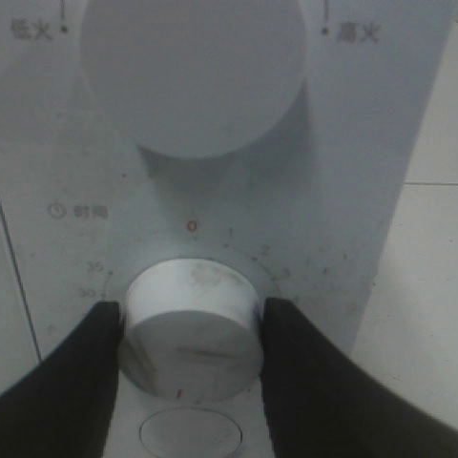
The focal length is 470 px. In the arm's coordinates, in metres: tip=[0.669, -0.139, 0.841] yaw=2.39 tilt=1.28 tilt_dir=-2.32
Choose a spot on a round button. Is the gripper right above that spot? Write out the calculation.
Round button: pixel (191, 438)
Going straight down, the gripper lands at: (189, 333)
Offset right in the picture ≈ 0.003 m
Offset up in the picture ≈ 0.007 m, after correcting for the viewing angle (in raw pixels, the point is below the landing spot)
Picture right, in the arm's axes = (cos(yaw), sin(yaw)) = (cos(2.39), sin(2.39)) = (-0.731, 0.683)
Picture up, in the arm's axes = (-sin(yaw), cos(yaw)) = (-0.683, -0.731)
Move = offset right * picture right + offset up * picture up = 0.003 * (-0.731, 0.683) + 0.007 * (-0.683, -0.731) = (-0.007, -0.003) m
New position = tip + move = (0.669, -0.139) + (-0.007, -0.003) = (0.662, -0.142) m
Length of the move = sqrt((-0.007)^2 + (-0.003)^2) = 0.008 m
Lined up (within 0.02 m)? 0.008 < 0.02, so yes
